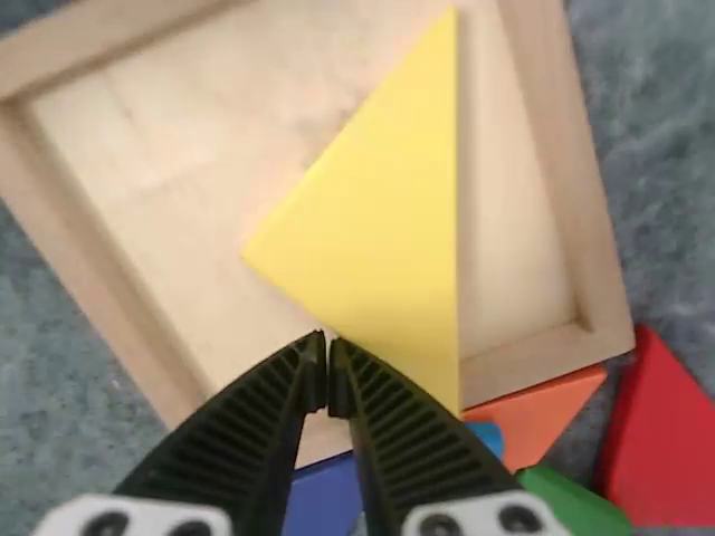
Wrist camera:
Input: whether the spot at column 278, row 97 is farther from the viewer than the spot at column 466, row 504
a) Yes
b) No
Output: a
Input: From this vantage point, how far off is the spot at column 124, row 357?
a) 0.01 metres
b) 0.13 metres
c) 0.03 metres
d) 0.06 metres
Output: b
Input: Which would the camera see as farther away: the spot at column 649, row 305 or the spot at column 406, row 169?
a) the spot at column 406, row 169
b) the spot at column 649, row 305
Output: b
Input: From this vantage point, how far off is the spot at column 111, row 326?
a) 0.13 metres
b) 0.22 metres
Output: a
Input: Guess how far the spot at column 574, row 123 is from the lens.
a) 0.25 metres
b) 0.12 metres
c) 0.53 metres
Output: b
Input: Please estimate how far the spot at column 278, row 97 lies from the spot at column 124, row 357.
a) 0.08 metres
b) 0.05 metres
Output: a
